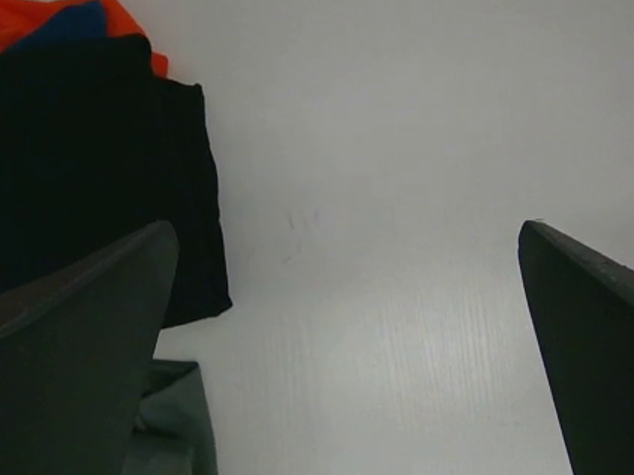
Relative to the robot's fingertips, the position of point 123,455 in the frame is lower.
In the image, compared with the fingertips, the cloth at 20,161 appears higher.
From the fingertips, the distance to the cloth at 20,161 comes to 332 mm.
